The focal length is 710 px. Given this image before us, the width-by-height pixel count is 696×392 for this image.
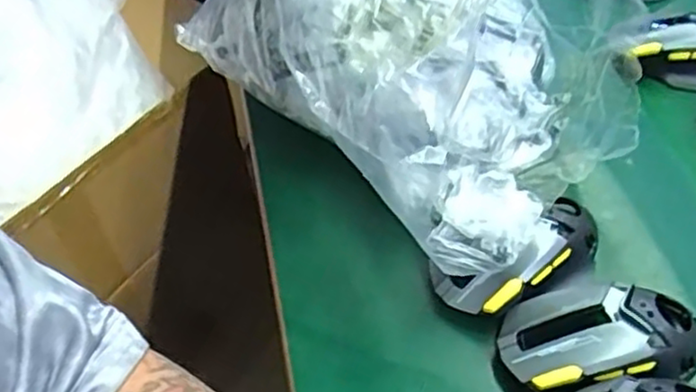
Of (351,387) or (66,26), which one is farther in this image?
(66,26)

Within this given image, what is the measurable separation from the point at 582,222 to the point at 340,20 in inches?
8.31

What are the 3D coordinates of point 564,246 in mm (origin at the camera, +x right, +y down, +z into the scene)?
(133, 31, 420)

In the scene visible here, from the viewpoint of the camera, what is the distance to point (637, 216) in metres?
0.466

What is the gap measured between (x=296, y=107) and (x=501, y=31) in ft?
0.474

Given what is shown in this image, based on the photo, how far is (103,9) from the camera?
35.88 inches

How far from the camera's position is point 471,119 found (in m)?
0.453

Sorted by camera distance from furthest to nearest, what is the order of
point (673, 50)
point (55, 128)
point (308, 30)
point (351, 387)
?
point (55, 128), point (673, 50), point (308, 30), point (351, 387)

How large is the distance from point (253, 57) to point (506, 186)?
0.208 m

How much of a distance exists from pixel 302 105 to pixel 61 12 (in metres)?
0.502

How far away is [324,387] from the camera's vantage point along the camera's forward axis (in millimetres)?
413

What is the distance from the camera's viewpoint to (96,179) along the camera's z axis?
76.5 centimetres

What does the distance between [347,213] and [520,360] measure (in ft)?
0.527

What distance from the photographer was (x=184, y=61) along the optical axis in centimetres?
107.1

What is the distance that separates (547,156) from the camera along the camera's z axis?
0.473m

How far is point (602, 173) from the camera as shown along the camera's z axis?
1.579ft

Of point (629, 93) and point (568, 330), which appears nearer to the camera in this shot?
point (568, 330)

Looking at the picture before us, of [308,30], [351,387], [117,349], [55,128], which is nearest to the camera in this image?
[117,349]

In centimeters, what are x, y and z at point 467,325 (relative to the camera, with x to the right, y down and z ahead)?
(7.5, 8.1, 43.1)

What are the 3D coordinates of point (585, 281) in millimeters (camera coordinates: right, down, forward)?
(141, 51, 405)

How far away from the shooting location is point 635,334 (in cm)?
36.9

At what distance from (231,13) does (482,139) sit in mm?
216

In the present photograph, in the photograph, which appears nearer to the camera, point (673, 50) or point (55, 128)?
point (673, 50)
